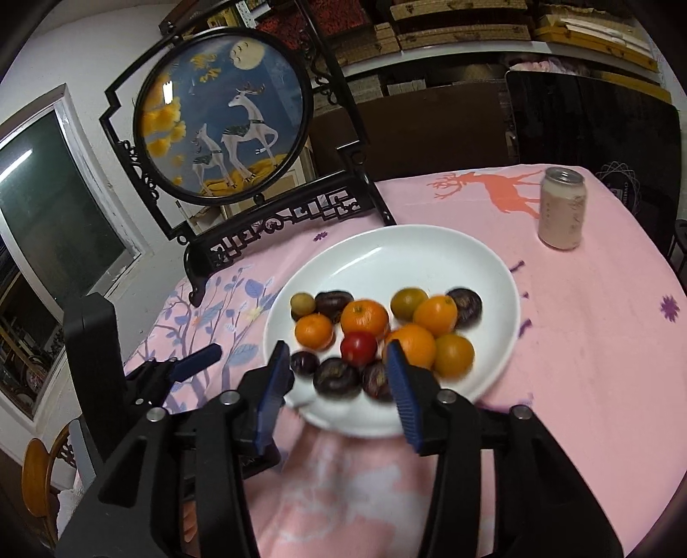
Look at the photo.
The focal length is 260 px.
1. If I'm looking through this camera, how far away is the spot at pixel <300, 343>, in m? Tell me briefly.
Looks like 0.254 meters.
2. Say the depth of the spot at pixel <553, 262>. Measure in m. Answer in a sentence.
I'd estimate 0.235 meters.
3. Of the spot at pixel <219, 417> and the spot at pixel <357, 429>, which lies nearer to the camera? Answer in a sentence.
The nearer one is the spot at pixel <219, 417>.
4. depth of the spot at pixel <359, 76>
Measure in m. Answer in a sentence.
I'd estimate 0.844 meters.
